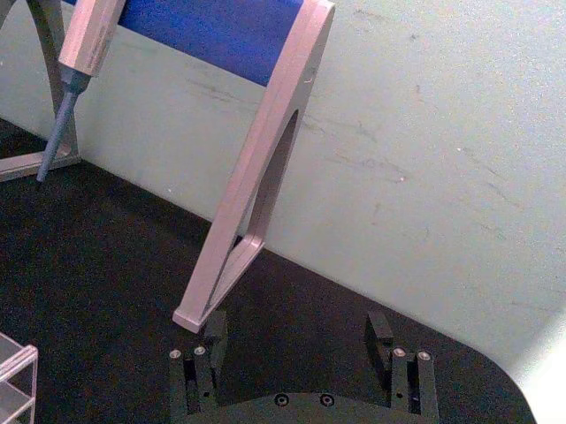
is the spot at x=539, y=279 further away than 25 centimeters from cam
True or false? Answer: True
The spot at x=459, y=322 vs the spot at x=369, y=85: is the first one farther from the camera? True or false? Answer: True
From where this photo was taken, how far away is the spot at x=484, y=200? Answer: 36.4 centimeters
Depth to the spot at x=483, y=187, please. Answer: 36.0 centimeters
